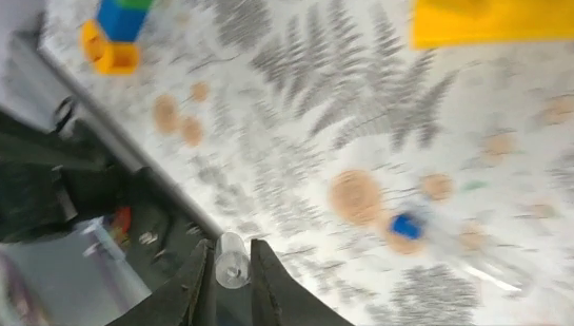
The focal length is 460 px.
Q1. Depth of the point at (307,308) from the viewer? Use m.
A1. around 0.087 metres

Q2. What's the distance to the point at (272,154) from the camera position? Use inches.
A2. around 14.6 inches

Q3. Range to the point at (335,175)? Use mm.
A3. around 339 millimetres

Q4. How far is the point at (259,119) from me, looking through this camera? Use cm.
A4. around 37.4 centimetres

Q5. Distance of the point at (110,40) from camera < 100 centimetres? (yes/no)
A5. yes

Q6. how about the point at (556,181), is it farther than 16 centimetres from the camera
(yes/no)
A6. yes

